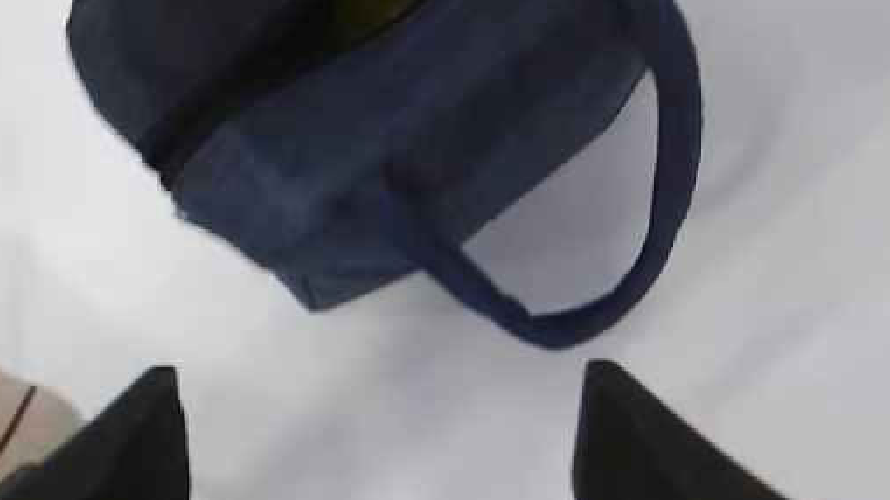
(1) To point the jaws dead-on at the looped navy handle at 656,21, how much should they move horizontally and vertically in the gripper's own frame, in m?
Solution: It's 0.095 m right and 0.023 m up in the gripper's frame.
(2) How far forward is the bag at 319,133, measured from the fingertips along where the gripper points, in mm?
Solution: I'd say 161 mm.
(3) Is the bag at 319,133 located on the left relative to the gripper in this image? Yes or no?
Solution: Yes.
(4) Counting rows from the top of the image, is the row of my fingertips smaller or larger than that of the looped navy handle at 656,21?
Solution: The row number is larger for the fingertips.
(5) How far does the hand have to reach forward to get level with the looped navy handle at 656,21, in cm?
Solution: 18.2 cm along the approach axis.
